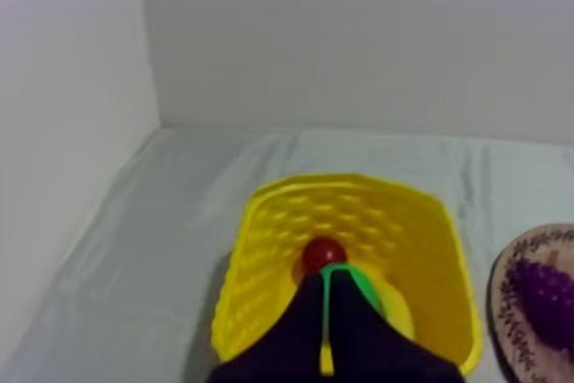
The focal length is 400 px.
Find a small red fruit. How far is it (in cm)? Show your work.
Pixel: (322, 251)
Edge pixels: (301, 260), (340, 245)
Apparent span = sqrt((340 - 301)^2 + (260 - 245)^2) = 42 px
Actual span: about 4.4 cm
Distance = focal length * actual span / apparent span = 400 * 4.4 / 42 = 41.9 cm
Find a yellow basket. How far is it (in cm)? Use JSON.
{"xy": [265, 235], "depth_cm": 39.3}
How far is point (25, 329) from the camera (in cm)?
36.7
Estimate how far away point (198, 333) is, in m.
0.38
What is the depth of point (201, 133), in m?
0.73
